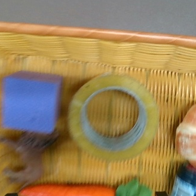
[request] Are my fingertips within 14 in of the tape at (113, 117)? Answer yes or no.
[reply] yes
